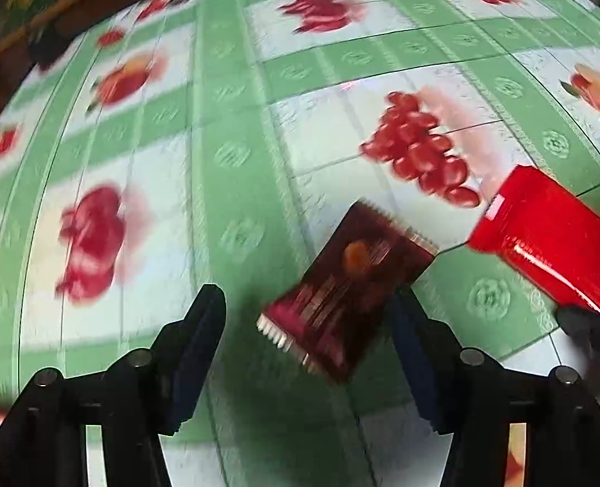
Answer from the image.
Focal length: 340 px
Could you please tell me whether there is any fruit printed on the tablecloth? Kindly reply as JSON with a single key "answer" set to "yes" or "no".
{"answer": "yes"}
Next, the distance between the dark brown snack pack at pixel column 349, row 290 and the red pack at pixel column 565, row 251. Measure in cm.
10.5 centimetres
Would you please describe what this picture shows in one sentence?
Two black gripper fingers reach toward a small dark, shiny wrapped packet on a green and white fruit-patterned tablecloth, with a bright red item at the right edge.
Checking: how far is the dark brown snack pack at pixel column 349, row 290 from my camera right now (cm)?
14.8 centimetres
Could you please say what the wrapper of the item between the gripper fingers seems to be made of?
It seems to be made of thin, shiny plastic or foil film.
